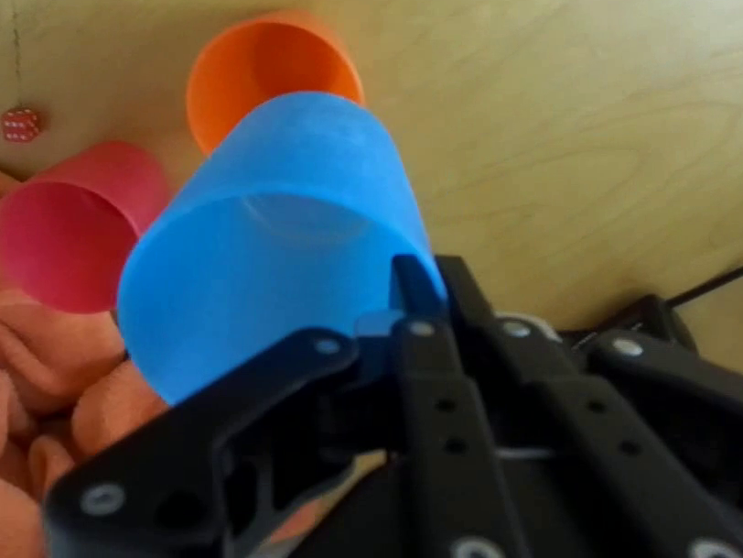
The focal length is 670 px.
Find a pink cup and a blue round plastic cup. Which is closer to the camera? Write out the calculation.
Pink cup: at (74, 217), depth: about 38.8 cm
Blue round plastic cup: at (261, 257), depth: about 21.5 cm
Depths: 21.5 < 38.8
Closer: blue round plastic cup
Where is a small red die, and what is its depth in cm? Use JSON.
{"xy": [21, 128], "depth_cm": 37.8}
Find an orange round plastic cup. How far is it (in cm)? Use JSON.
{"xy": [277, 55], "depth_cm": 35.4}
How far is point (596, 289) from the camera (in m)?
0.414
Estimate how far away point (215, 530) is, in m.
0.087
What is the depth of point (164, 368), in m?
0.170
